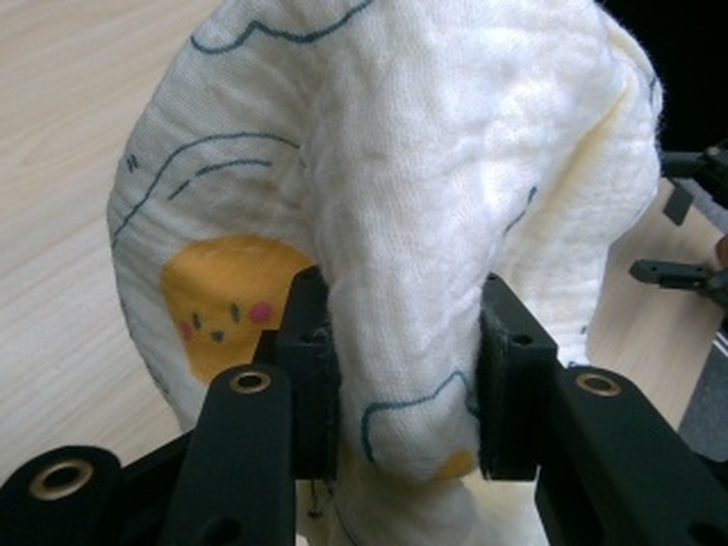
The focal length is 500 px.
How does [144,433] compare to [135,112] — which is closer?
[144,433]

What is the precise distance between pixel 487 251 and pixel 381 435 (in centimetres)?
3.5

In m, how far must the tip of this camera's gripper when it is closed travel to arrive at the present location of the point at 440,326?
0.037

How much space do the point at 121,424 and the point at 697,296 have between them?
450 mm

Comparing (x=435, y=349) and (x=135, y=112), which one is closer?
(x=435, y=349)

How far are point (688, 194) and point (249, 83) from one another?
502 millimetres

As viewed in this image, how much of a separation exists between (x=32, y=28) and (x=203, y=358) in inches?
11.78

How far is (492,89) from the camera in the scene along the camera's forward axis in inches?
3.12

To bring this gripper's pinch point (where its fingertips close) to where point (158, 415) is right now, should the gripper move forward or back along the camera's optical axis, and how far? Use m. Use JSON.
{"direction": "forward", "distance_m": 0.136}

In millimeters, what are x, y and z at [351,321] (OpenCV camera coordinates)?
(-2, 8, 78)

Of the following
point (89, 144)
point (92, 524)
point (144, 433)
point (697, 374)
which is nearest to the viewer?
point (92, 524)

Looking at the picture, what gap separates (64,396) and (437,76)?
0.247m

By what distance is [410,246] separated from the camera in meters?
0.075

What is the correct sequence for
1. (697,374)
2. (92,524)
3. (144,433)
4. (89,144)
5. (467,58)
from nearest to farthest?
(92,524) → (467,58) → (144,433) → (89,144) → (697,374)

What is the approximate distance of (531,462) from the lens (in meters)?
0.081

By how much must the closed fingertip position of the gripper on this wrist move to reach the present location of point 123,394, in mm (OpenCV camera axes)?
(-129, 55, 134)

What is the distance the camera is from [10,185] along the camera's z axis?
0.869 ft

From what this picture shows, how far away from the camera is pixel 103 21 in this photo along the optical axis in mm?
319

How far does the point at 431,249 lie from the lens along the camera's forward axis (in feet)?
0.248

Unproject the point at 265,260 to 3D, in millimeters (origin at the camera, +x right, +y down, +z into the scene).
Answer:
(-22, -3, 112)

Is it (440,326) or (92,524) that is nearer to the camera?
(92,524)

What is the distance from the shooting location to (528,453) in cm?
8.0

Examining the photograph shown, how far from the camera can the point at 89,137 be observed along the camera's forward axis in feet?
0.952

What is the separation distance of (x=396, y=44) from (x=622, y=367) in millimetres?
365

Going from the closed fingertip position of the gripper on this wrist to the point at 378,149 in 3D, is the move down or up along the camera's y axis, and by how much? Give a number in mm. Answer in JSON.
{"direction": "up", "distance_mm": 26}

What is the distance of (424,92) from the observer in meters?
0.074

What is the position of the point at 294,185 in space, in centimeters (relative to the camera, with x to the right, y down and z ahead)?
(-1.4, -1.7, 9.8)
